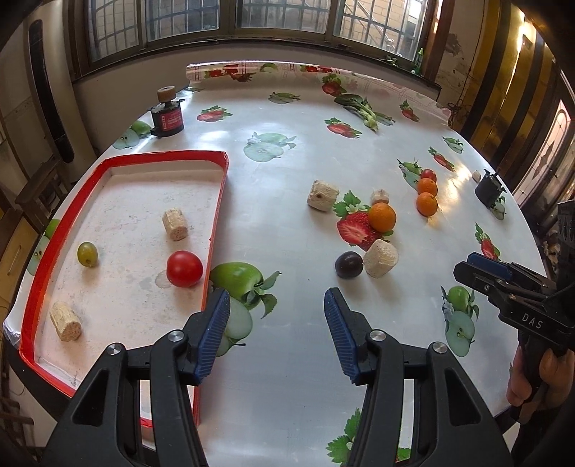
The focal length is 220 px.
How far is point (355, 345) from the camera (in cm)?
7.2
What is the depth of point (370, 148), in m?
0.36
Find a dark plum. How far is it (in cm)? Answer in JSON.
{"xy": [349, 265], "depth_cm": 19.3}
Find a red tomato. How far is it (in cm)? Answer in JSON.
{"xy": [184, 268], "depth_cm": 17.1}
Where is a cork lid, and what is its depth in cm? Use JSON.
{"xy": [166, 94], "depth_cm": 29.0}
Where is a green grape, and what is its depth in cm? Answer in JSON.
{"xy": [87, 254], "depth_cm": 16.6}
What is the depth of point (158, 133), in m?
0.34
